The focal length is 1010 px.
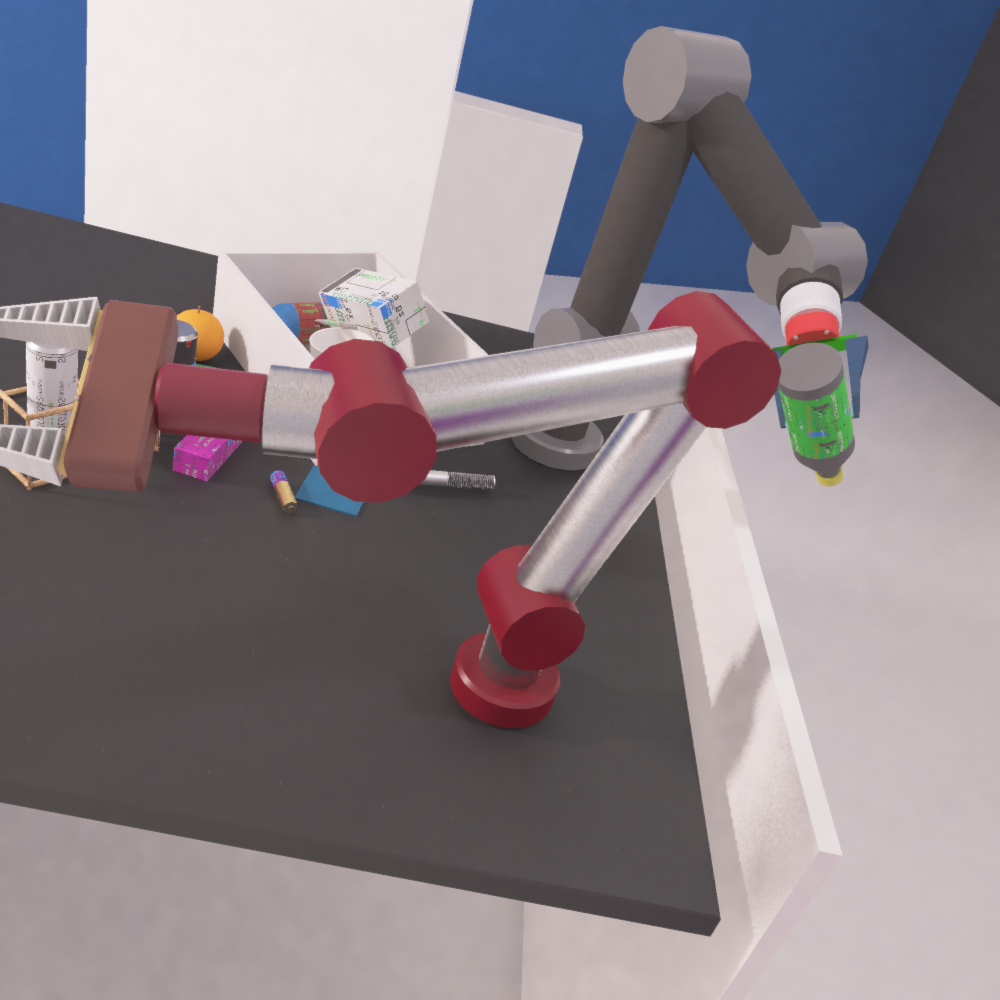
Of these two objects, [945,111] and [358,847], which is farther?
[945,111]

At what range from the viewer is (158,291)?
1569mm

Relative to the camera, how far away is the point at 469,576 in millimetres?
1173

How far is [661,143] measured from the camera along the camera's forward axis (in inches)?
46.38

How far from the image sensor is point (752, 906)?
0.897 metres

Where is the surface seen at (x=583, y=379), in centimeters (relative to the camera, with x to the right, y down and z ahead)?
(6.3, -9.1, 76.1)

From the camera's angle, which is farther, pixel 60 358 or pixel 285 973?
pixel 285 973

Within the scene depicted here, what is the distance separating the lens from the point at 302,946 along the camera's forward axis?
1681 millimetres

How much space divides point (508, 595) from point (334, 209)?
1854 millimetres

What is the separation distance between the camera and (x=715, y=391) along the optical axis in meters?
0.814

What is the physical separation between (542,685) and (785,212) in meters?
0.633

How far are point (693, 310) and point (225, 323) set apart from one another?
855 mm

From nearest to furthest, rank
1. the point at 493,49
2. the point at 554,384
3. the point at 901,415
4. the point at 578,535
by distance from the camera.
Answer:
the point at 554,384, the point at 578,535, the point at 493,49, the point at 901,415

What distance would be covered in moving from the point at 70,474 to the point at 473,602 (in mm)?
561

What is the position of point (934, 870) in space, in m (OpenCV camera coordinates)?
(0.933, 0.795, 2.159)

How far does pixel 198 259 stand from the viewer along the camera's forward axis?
1699mm

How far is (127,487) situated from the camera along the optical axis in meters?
0.665
